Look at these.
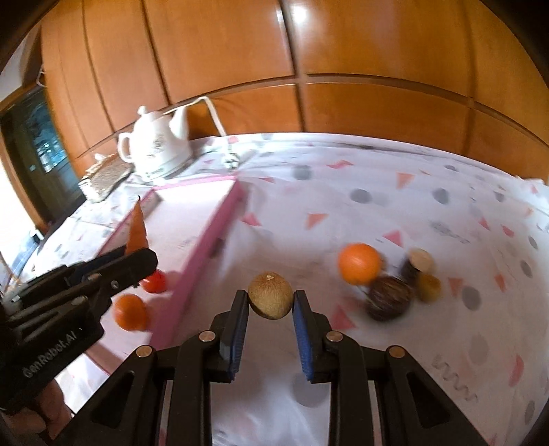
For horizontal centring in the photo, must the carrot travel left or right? right
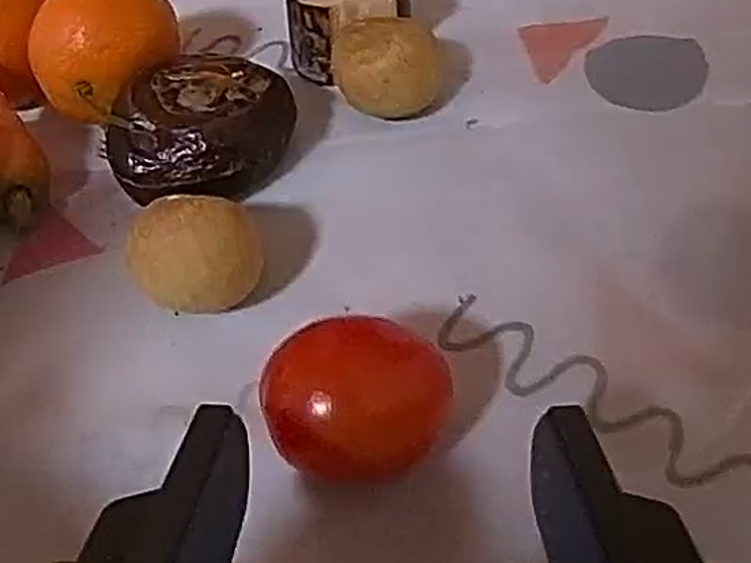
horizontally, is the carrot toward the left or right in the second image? left
